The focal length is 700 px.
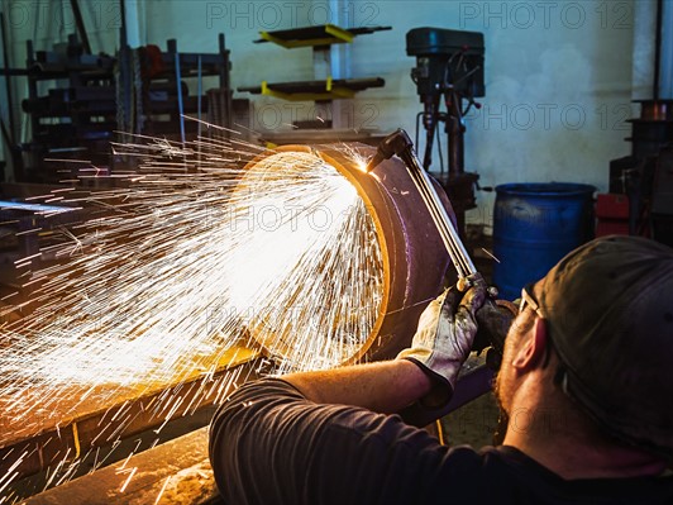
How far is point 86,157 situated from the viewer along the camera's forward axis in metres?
6.59

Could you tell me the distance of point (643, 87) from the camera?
5.42 m

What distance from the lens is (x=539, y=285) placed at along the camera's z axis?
1.29 metres

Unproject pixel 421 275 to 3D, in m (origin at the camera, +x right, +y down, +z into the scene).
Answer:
(0.24, 0.06, 1.94)

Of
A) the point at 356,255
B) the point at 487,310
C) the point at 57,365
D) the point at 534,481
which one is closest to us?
the point at 534,481

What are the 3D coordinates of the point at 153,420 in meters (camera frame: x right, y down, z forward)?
(-0.52, 0.48, 1.99)

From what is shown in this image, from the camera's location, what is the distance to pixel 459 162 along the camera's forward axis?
18.2 feet

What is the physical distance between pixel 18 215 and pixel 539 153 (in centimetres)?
445

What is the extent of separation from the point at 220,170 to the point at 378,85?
4.14 metres

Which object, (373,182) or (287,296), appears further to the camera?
(287,296)

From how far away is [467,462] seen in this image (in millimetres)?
1164

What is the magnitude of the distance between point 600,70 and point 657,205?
6.87 ft

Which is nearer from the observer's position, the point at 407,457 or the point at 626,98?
the point at 407,457

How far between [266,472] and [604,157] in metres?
5.46

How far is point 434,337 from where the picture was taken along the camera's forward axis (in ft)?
5.36

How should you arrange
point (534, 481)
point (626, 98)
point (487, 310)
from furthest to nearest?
1. point (626, 98)
2. point (487, 310)
3. point (534, 481)

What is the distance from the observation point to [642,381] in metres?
1.10

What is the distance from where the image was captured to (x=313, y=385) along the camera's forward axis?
5.01ft

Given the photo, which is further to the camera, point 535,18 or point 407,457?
point 535,18

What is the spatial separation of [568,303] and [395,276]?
747 mm

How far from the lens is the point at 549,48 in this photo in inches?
243

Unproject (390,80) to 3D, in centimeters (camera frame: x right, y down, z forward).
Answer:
(55, -176, 716)

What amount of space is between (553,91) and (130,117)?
3645 mm
